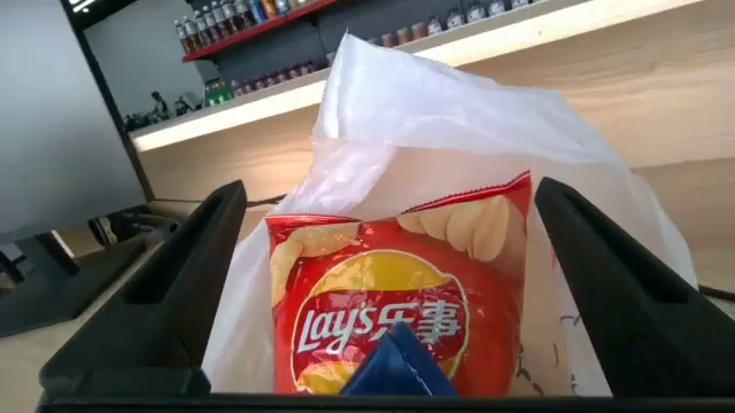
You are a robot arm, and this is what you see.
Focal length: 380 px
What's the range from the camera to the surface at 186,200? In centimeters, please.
60.0
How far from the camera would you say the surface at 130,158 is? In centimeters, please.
43.0
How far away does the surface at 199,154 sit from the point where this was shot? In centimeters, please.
52.8
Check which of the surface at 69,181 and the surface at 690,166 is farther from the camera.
surface at 69,181
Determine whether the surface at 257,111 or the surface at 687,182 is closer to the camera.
surface at 687,182
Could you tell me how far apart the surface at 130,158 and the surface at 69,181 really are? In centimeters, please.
7.8
